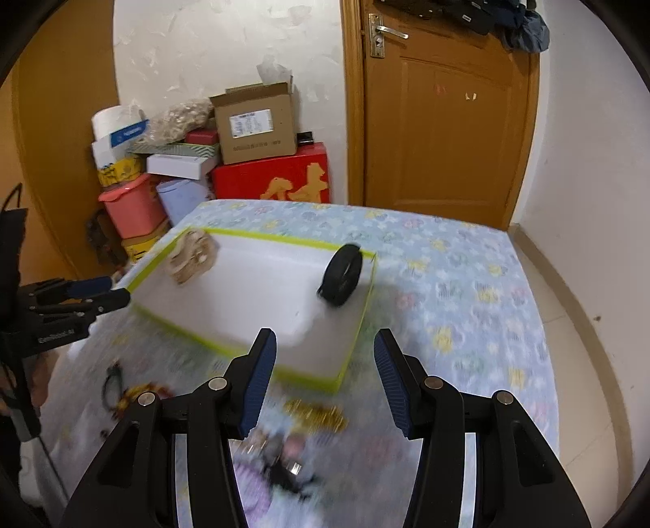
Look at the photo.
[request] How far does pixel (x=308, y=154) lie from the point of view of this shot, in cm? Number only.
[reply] 74.1
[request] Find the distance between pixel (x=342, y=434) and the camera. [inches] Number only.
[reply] 6.3
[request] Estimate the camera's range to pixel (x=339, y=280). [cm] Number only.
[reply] 22.2
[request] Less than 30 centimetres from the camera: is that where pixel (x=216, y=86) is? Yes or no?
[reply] no
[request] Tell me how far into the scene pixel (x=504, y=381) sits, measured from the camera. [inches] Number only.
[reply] 6.7
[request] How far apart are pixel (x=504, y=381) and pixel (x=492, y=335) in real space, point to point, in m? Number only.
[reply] 0.053
